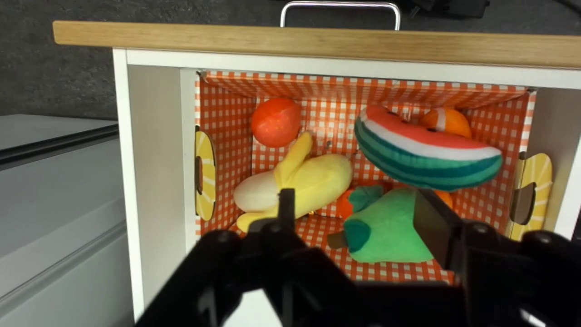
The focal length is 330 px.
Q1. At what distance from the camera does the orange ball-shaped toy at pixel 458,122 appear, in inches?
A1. 12.0 inches

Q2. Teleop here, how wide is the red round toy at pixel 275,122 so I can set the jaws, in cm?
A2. 5.0 centimetres

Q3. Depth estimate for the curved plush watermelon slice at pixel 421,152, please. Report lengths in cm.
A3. 26.4 centimetres

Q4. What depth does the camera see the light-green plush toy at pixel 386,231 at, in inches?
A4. 10.9 inches

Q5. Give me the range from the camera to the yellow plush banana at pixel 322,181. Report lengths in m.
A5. 0.332 metres

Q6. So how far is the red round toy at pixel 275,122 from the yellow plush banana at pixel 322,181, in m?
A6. 0.075 metres

